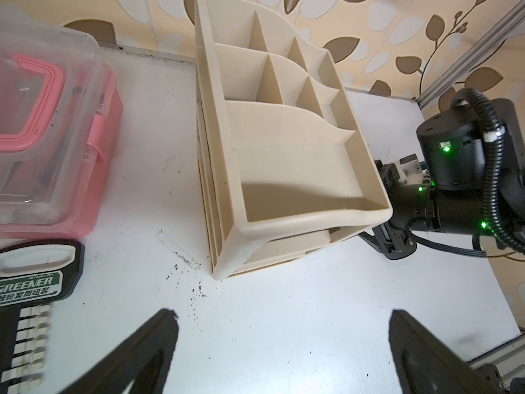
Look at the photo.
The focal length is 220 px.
L/R offset from the gripper to the beige organizer at 292,187 = 0.8 centimetres right.
wrist-cam vertical offset from the gripper axis to the beige organizer at 292,187 = 0.6 centimetres up.
fingertip plane to the beige organizer at 292,187 = 11.5 centimetres.
